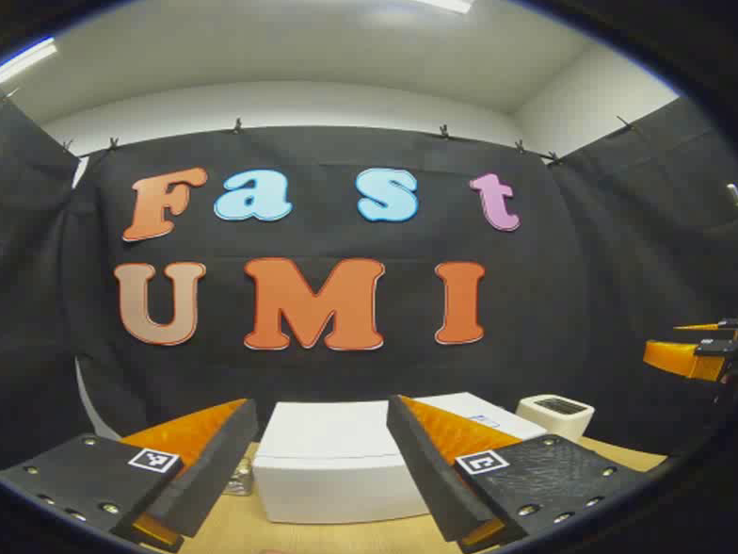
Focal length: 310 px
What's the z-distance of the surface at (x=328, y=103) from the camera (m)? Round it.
~1.10 m.
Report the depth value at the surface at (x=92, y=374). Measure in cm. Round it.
~59 cm.
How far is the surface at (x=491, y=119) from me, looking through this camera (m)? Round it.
~1.34 m.
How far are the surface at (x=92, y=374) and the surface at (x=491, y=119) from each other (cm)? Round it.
~216 cm.
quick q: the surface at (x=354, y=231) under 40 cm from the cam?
Nope.
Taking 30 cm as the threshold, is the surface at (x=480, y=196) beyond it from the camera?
Yep.
